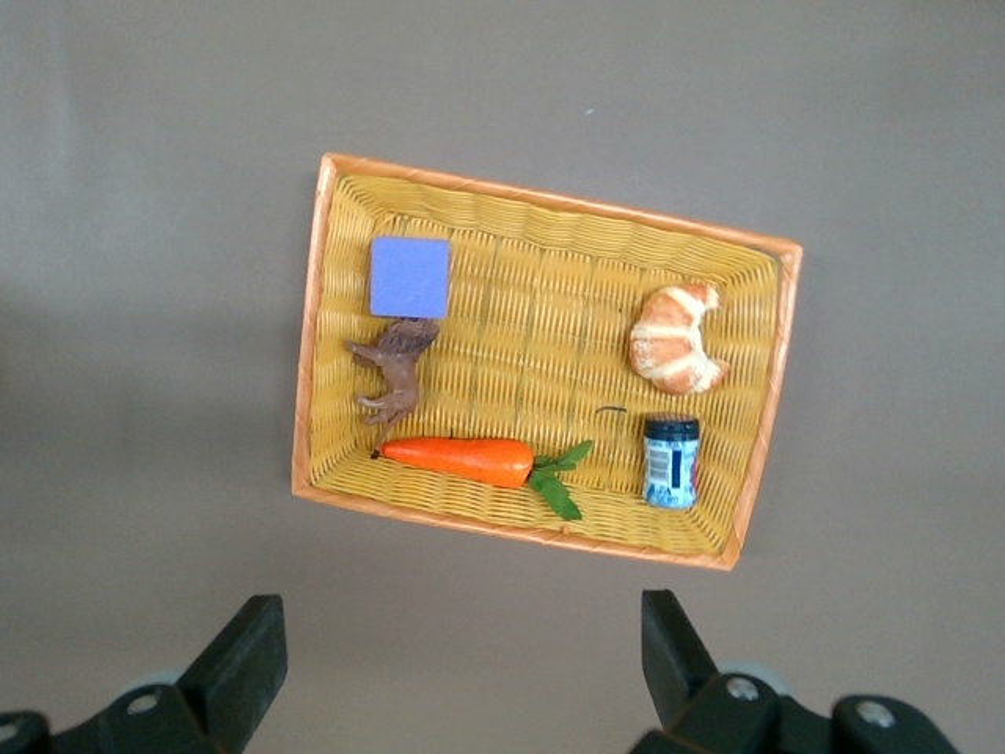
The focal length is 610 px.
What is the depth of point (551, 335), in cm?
55.6
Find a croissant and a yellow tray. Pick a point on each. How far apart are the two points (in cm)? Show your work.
Croissant: pixel (668, 354), depth ≈ 51.4 cm
Yellow tray: pixel (553, 274), depth ≈ 54.8 cm
Gap in the image plane ≈ 12.0 cm
Depth gap = 54.8 - 51.4 = 3.4 cm
Total distance = √(gap in the image plane² + depth gap²) = √(12.0² + 3.4²) = 12.5 cm
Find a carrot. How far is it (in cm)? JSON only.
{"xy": [500, 462], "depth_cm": 53.9}
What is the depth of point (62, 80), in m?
0.518
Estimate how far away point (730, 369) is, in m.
0.544
